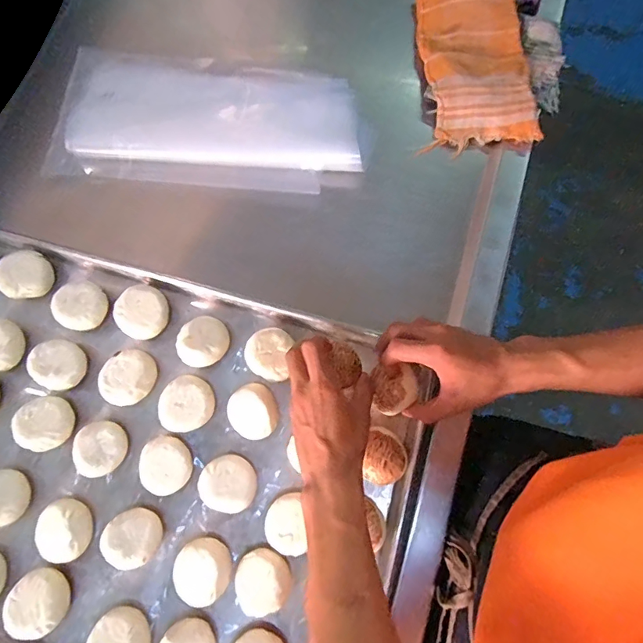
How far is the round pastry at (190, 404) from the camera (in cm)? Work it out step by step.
Endpoints: (186, 374), (186, 433)
Physical size ≈ 6.3 cm
Size in the image = 433 − 374 = 59 px
Focal length ≈ 440 px
Distance = focal length × physical size ÷ size in the image = 440 × 6.3 ÷ 59 = 47.0 cm
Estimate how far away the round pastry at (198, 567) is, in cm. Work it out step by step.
Endpoints: (202, 536), (202, 608)
Physical size ≈ 7.2 cm
Size in the image = 608 − 536 = 72 px
Distance = focal length × physical size ÷ size in the image = 440 × 7.2 ÷ 72 = 44.0 cm
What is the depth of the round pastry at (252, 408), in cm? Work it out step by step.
Endpoints: (253, 382), (253, 440)
Physical size ≈ 6.3 cm
Size in the image = 440 − 382 = 58 px
Distance = focal length × physical size ÷ size in the image = 440 × 6.3 ÷ 58 = 47.8 cm
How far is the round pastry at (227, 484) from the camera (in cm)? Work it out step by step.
Endpoints: (196, 485), (257, 484)
Physical size ≈ 6.3 cm
Size in the image = √((257 − 196)² + (485 − 484)²) = 61 px
Distance = focal length × physical size ÷ size in the image = 440 × 6.3 ÷ 61 = 45.4 cm
